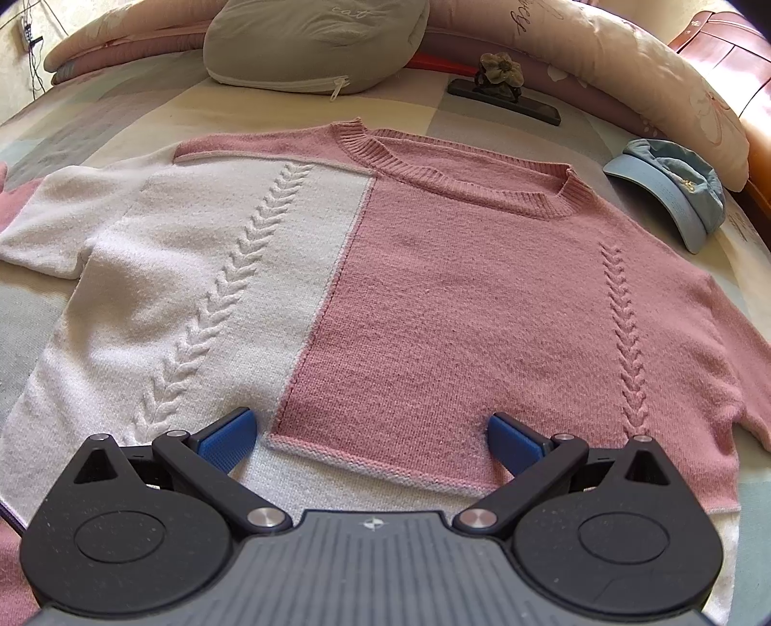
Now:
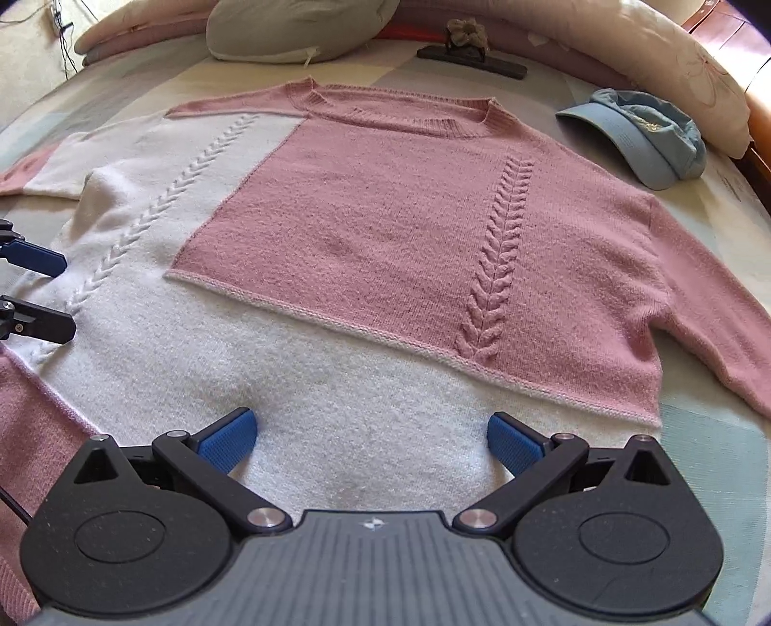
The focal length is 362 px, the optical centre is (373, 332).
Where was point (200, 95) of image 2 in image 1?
[211, 129]
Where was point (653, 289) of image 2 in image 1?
[730, 386]
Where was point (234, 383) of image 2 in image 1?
hidden
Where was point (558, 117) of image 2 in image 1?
[609, 177]
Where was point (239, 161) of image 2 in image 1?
[314, 243]
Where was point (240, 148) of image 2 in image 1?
[305, 220]
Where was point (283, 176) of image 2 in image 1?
[389, 275]
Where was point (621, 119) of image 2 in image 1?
[667, 181]
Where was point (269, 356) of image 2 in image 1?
hidden
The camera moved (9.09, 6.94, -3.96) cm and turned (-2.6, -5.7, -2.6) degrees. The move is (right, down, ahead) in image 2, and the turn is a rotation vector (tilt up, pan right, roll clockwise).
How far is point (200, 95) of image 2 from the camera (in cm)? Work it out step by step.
Same point in image 1: (211, 129)
Lens distortion: too large to triangulate
Depth: about 33.1 cm
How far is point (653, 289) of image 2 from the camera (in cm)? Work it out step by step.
Same point in image 1: (730, 386)
Lens distortion: too large to triangulate
Depth: about 17.1 cm
